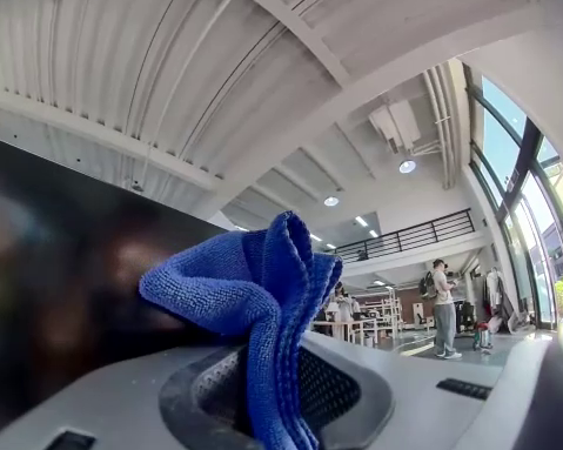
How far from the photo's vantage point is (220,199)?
2493mm

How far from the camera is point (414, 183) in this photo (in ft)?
18.122

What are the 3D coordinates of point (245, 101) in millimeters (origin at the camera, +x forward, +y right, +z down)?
(1544, -335, -1204)

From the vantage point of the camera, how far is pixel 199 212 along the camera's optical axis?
2.918 metres

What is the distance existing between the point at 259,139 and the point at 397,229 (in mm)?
5871

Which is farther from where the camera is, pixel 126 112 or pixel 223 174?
pixel 223 174

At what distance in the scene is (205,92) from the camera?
1.411 metres

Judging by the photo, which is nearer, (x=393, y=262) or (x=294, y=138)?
(x=294, y=138)

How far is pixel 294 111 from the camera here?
1643 millimetres

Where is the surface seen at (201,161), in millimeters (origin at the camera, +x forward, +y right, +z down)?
(2182, -1041, -858)

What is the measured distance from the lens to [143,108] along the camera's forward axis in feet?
4.656

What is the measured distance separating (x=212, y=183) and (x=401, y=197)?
20.473 ft

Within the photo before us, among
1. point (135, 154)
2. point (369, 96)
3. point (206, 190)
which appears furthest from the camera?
point (206, 190)

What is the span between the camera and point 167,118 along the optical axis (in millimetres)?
1583

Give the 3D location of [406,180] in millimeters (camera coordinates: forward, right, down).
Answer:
(5701, 4467, -1684)

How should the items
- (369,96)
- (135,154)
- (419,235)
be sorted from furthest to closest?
(419,235)
(135,154)
(369,96)

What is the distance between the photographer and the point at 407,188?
5.656m

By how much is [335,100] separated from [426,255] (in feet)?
19.687

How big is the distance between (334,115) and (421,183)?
5957 mm

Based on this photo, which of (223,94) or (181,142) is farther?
(181,142)

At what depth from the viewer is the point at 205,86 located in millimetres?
1361

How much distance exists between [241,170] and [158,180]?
1447 mm

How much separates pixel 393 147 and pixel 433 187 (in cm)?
230.6
